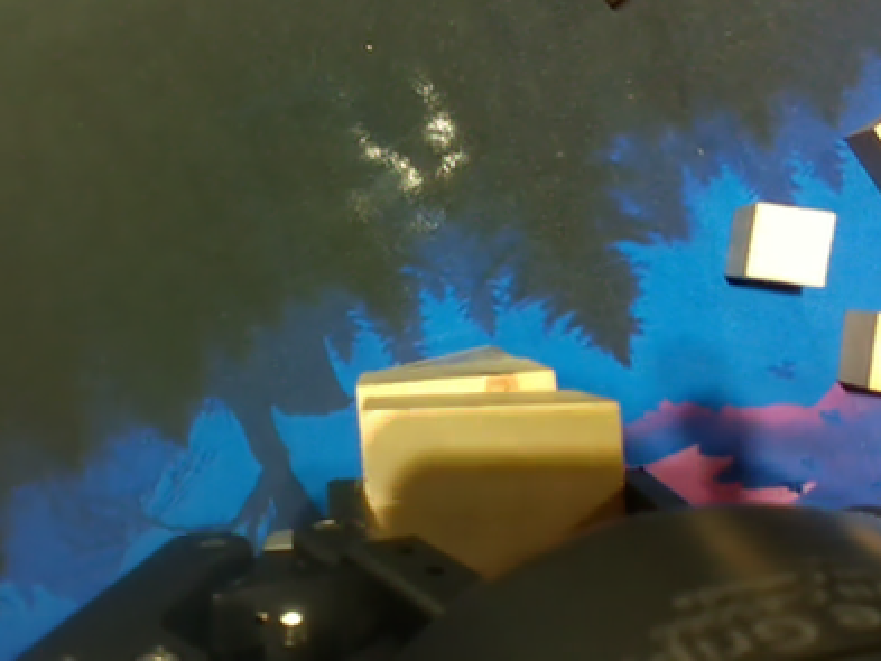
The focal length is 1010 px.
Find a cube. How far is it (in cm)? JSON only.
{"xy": [783, 234], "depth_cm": 39.9}
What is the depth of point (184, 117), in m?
0.450
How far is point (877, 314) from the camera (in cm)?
39.9
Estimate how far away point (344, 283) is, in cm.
44.3
